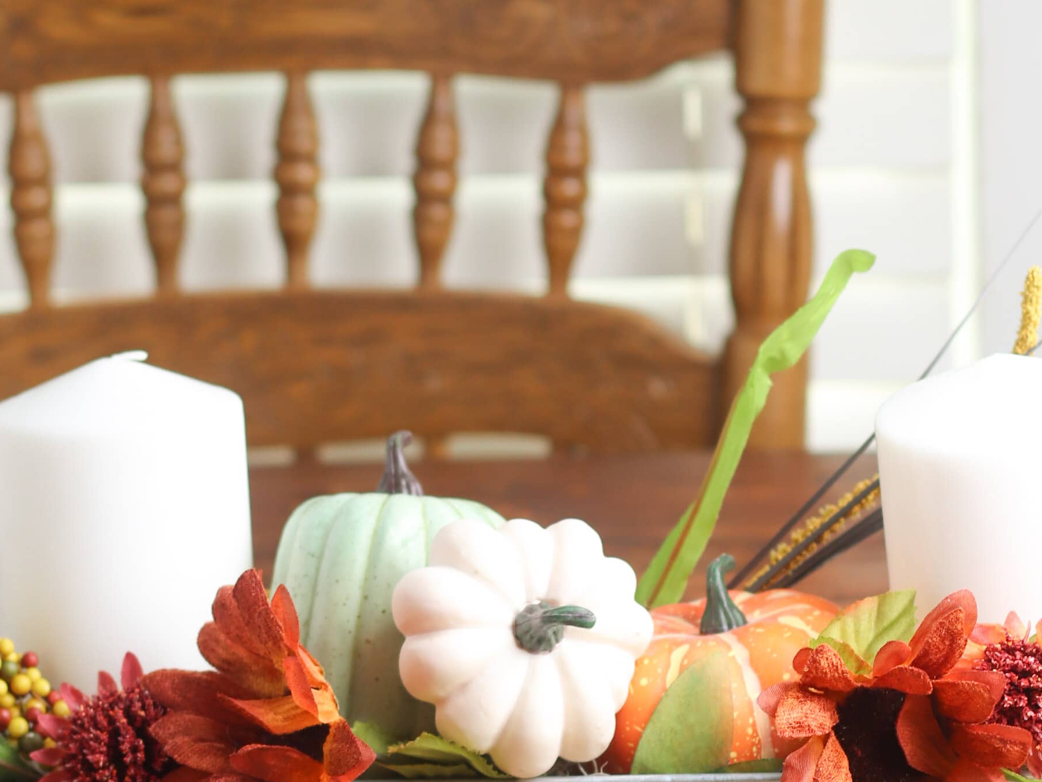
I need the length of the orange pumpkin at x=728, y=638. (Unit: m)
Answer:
About 0.080 meters.
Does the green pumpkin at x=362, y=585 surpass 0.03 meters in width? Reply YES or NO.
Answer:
YES.
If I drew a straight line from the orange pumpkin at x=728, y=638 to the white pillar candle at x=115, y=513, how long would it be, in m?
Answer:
About 0.189 meters.
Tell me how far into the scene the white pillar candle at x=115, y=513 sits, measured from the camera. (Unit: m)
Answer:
About 0.808 meters.
